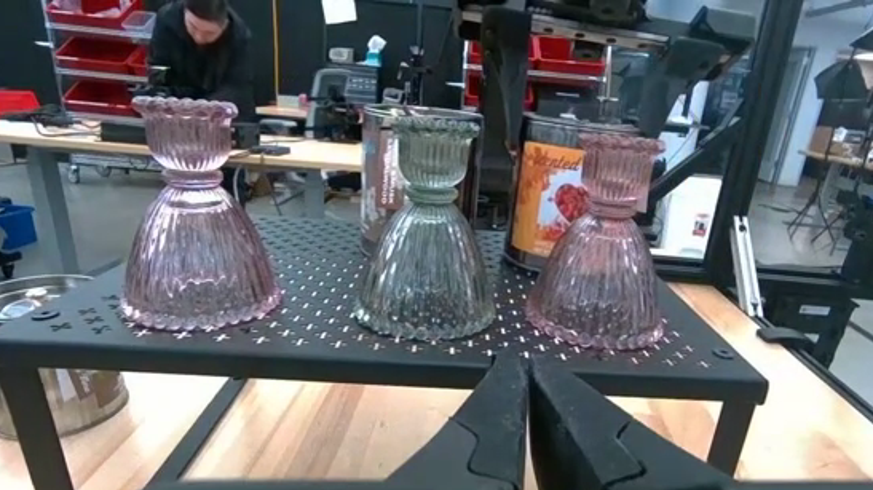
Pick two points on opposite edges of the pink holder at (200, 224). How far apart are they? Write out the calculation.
True span ~ 9.5 cm
Opposite edges: (201, 99), (201, 329)
Span in the image = 329 - 99 = 230 px
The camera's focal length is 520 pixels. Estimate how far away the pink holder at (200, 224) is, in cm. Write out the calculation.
Distance = focal length * true span / span in the image = 520 * 9.5 / 230 = 21.5 cm
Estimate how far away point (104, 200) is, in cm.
377.4
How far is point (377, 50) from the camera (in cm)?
343.9
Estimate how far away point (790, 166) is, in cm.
367.5
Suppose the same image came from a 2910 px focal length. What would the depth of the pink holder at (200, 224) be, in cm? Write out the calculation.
Distance = focal length * true span / span in the image = 2910 * 9.5 / 230 = 120.2 cm
